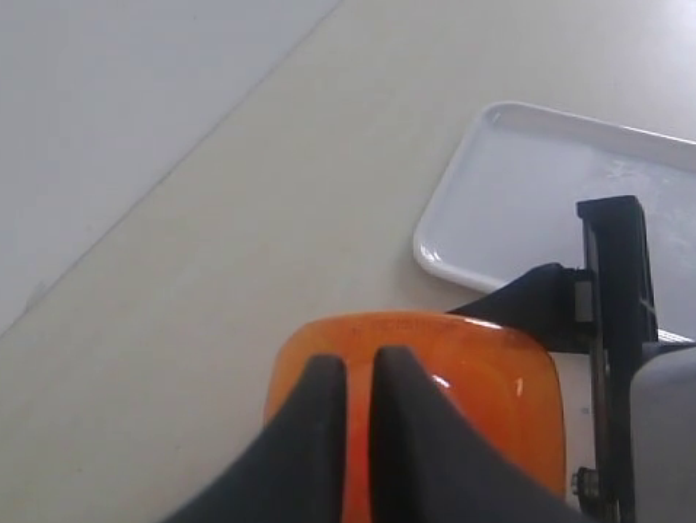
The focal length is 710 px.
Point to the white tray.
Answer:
[625, 190]

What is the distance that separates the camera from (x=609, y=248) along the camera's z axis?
243mm

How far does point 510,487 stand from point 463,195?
442mm

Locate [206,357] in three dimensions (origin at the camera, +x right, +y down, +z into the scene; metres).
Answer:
(-0.087, 0.059, 0.441)

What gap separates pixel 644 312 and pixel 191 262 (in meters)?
0.327

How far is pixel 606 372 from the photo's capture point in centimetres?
23.4

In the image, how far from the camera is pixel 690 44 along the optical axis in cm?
59.7

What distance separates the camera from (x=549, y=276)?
24.6 cm

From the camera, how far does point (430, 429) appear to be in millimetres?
88

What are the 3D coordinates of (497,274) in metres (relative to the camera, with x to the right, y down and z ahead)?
(0.096, 0.008, 0.458)

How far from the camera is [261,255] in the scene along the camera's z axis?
1.607 ft

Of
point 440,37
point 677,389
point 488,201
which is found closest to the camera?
point 677,389

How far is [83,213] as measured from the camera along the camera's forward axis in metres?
0.482

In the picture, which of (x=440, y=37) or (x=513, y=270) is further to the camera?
(x=440, y=37)

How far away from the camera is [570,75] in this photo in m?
0.585

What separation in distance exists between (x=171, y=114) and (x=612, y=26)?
386 mm

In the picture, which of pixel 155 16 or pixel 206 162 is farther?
pixel 206 162

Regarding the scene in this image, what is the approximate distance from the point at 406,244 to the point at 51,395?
24.0 centimetres
